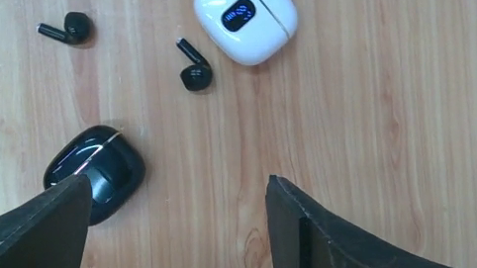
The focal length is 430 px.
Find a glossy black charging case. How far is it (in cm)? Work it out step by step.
Position in the image: (99, 155)
Edge pixels: (67, 145), (124, 202)
Span in the image = sqrt((124 - 67)^2 + (202 - 145)^2) = 81 px
Real span ≈ 4.4 cm
Depth = focal length * real span / span in the image = 430 * 4.4 / 81 = 23.4 cm
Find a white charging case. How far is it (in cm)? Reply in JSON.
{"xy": [244, 7], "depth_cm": 22.0}
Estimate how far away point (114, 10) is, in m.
0.245
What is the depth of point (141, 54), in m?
0.246
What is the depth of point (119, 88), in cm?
24.7
